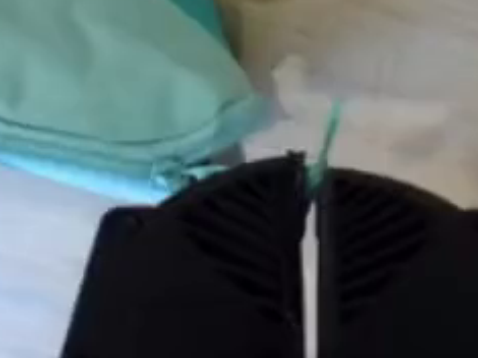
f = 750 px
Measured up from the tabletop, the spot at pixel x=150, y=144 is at 76 millimetres.
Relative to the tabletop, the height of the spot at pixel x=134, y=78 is 64 millimetres.
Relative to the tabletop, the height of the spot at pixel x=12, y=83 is 77 millimetres.
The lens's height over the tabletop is 246 millimetres.
